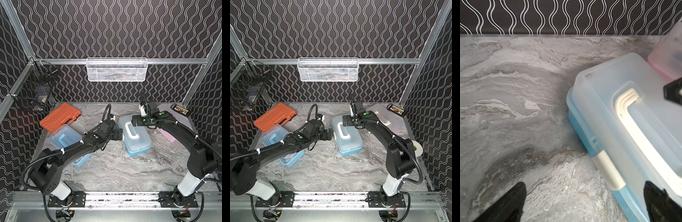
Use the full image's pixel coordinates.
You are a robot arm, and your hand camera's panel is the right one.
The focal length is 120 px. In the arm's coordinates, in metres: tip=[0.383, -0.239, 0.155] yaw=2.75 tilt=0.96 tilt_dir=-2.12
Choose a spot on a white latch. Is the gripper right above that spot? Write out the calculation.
White latch: at (608, 169)
Spot straight below the gripper: (567, 174)
Error right in the picture ≈ 0.047 m
Error up in the picture ≈ 0.006 m
Picture right, in the arm's axes = (cos(yaw), sin(yaw)) = (cos(2.75), sin(2.75)) = (-0.924, 0.382)
Picture up, in the arm's axes = (-sin(yaw), cos(yaw)) = (-0.382, -0.924)
Move = error right × picture right + error up × picture up = 0.047 × (-0.924, 0.382) + 0.006 × (-0.382, -0.924) = (-0.046, 0.012) m
Goal = tip + move = (0.383, -0.239) + (-0.046, 0.012) = (0.337, -0.227) m
Distance to move = √((-0.046)² + 0.012²) = 0.048 m
Lined up (within 0.02 m)? 0.048 ≥ 0.02, so no
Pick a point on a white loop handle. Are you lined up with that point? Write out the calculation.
White loop handle: at (647, 148)
Spot straight below the gripper: (567, 174)
Error right in the picture ≈ 0.079 m
Error up in the picture ≈ 0.026 m
Picture right, in the arm's axes = (cos(yaw), sin(yaw)) = (cos(2.75), sin(2.75)) = (-0.924, 0.382)
Picture up, in the arm's axes = (-sin(yaw), cos(yaw)) = (-0.382, -0.924)
Move = error right × picture right + error up × picture up = 0.079 × (-0.924, 0.382) + 0.026 × (-0.382, -0.924) = (-0.083, 0.006) m
Goal = tip + move = (0.383, -0.239) + (-0.083, 0.006) = (0.300, -0.233) m
Distance to move = √((-0.083)² + 0.006²) = 0.083 m
Lined up (within 0.02 m)? 0.083 ≥ 0.02, so no
